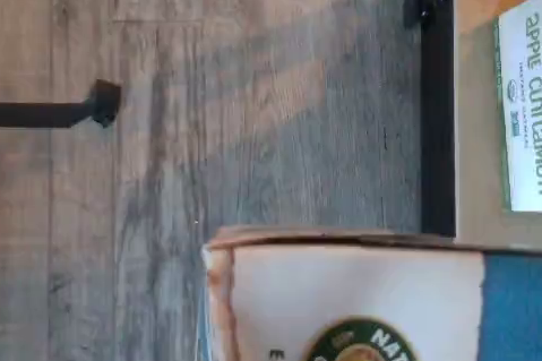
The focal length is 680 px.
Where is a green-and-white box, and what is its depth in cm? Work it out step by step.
Location: (528, 29)
Edges: (527, 1), (527, 211)
Size in the image = 211 − 1 = 210 px
True size ≈ 12.2 cm
Distance from the camera = focal length × true size / size in the image = 680 × 12.2 / 210 = 39.5 cm
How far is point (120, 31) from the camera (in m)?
0.522
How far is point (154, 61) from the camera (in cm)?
52.0
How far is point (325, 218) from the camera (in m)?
0.510
